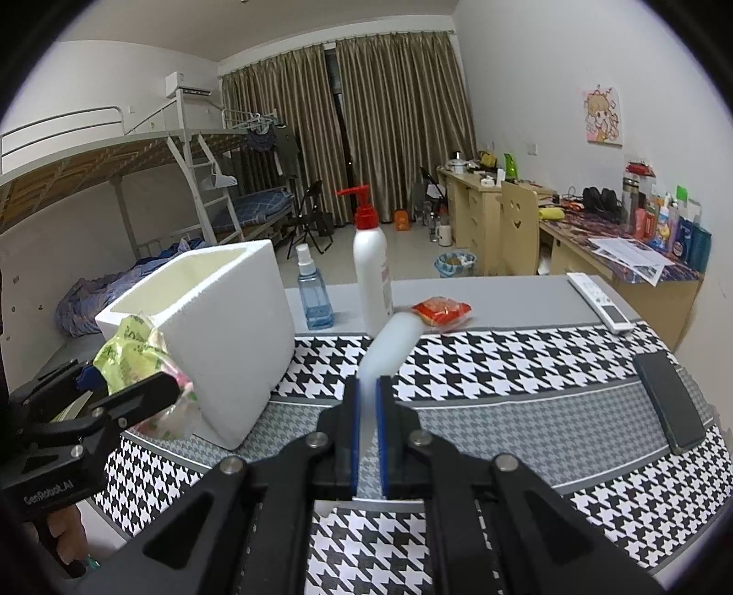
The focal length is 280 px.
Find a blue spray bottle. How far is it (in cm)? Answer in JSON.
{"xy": [313, 297], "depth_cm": 39.8}
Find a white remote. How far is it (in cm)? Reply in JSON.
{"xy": [601, 306], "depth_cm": 33.5}
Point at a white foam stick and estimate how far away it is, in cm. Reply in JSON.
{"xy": [388, 343], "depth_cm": 13.1}
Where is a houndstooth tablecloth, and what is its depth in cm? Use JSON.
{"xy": [503, 365], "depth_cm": 30.4}
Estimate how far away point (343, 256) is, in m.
2.79
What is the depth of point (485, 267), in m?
1.75
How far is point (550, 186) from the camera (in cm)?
148.2
